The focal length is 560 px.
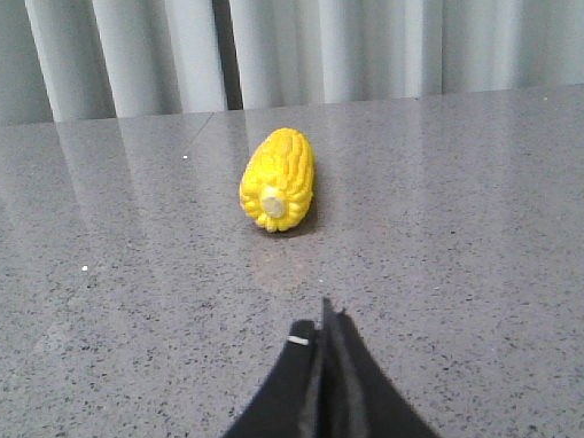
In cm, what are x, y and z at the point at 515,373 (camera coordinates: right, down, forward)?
(9.7, 6.7, 24.5)

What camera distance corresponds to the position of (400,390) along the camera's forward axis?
0.799 ft

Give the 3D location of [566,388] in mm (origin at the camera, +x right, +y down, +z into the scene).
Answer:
(114, 70, 234)

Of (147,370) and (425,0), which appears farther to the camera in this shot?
(425,0)

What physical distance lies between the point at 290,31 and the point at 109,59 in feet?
0.80

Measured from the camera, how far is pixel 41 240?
0.42m

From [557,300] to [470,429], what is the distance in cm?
10.6

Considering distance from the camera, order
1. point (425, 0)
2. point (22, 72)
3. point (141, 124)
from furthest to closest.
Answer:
point (22, 72) > point (141, 124) > point (425, 0)

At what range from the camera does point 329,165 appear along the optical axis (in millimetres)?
522

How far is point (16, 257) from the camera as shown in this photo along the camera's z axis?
0.40 meters

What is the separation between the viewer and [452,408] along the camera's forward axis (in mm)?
231

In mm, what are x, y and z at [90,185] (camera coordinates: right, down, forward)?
(-185, -31, 529)

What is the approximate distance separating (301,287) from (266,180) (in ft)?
0.28

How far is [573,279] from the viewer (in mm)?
309

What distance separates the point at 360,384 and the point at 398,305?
22.2 cm

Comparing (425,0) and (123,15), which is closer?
(425,0)

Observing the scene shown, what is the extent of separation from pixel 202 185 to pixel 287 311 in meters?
0.23

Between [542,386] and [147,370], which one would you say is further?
[147,370]

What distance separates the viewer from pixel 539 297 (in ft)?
0.97

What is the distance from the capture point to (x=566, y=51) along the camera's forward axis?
0.73 m

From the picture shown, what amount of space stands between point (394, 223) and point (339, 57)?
1.278 ft

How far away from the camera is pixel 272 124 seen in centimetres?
67.6

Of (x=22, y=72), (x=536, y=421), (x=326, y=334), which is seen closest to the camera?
(x=326, y=334)
